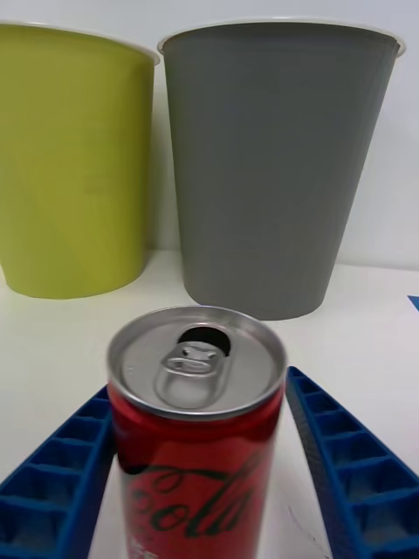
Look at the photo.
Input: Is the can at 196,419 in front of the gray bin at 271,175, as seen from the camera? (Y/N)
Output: Y
